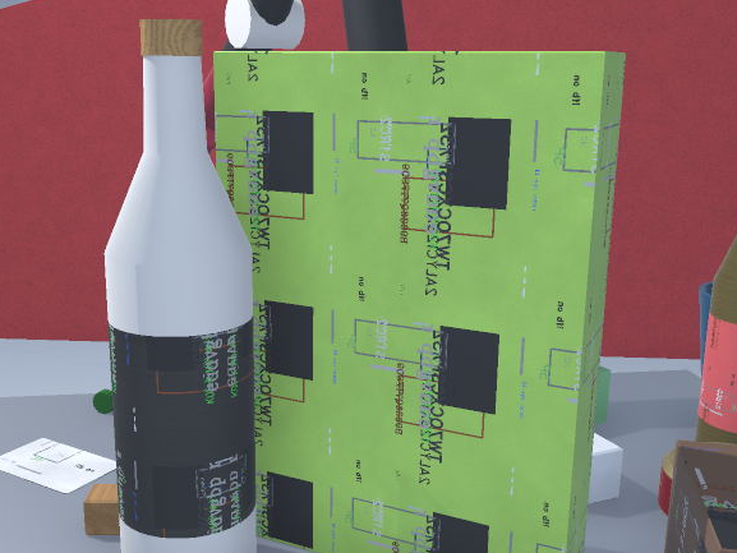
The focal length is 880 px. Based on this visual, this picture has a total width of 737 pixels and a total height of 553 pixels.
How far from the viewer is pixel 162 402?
43.9cm

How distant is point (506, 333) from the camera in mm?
442

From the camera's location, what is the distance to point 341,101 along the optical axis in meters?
0.453

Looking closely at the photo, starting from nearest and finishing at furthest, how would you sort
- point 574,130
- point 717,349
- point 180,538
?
point 574,130
point 180,538
point 717,349

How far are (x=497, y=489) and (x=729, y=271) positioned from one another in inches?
9.85

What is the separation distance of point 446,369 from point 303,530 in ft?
0.468

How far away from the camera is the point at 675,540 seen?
0.498 m

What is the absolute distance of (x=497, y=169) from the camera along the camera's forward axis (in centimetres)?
42.6

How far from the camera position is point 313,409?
1.639 feet

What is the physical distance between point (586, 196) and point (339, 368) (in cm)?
16.4

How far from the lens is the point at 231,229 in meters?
0.444

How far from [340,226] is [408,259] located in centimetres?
4.1

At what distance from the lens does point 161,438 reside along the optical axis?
0.443 m

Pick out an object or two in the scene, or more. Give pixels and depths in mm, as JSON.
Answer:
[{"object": "box", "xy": [425, 300], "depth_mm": 456}, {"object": "cube", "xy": [102, 510], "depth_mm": 528}]

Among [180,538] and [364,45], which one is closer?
[180,538]

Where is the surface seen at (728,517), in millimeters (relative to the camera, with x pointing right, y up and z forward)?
(170, -114, 423)

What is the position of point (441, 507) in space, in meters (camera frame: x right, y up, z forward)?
(0.039, -0.125, 0.478)

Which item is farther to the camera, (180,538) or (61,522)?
(61,522)
